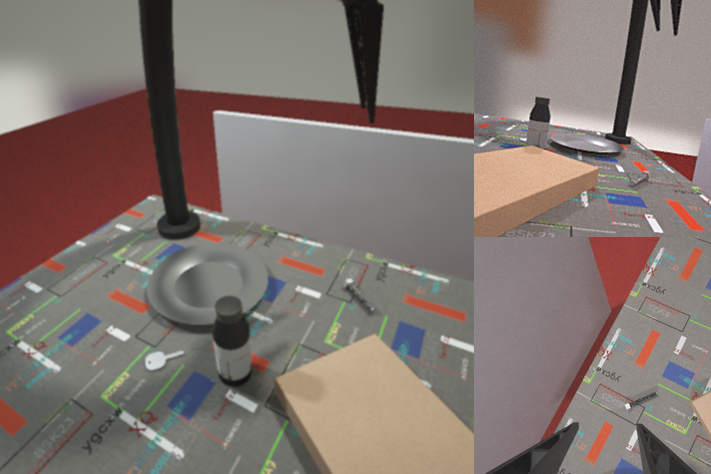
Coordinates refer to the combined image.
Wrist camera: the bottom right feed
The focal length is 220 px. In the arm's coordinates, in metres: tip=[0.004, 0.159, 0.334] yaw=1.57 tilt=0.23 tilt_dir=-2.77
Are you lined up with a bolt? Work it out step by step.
Bolt: pixel (646, 398)
Where the gripper would land: (628, 412)
Gap right in the image ~ 0.036 m
Gap up in the image ~ 0.029 m
Image right, in the arm's axes = (cos(yaw), sin(yaw)) = (cos(1.57), sin(1.57)) = (0.001, 1.000)
Image up, in the arm's axes = (-sin(yaw), cos(yaw)) = (-1.000, 0.001)
Move = gap right * image right + gap up * image up = 0.036 * (0.001, 1.000) + 0.029 * (-1.000, 0.001) = (-0.029, 0.036) m
New position = tip + move = (0.004, 0.159) + (-0.029, 0.036) = (-0.025, 0.195) m
Length of the move = sqrt((-0.029)**2 + 0.036**2) = 0.046 m
Lined up (within 0.02 m)? 0.046 >= 0.02, so no
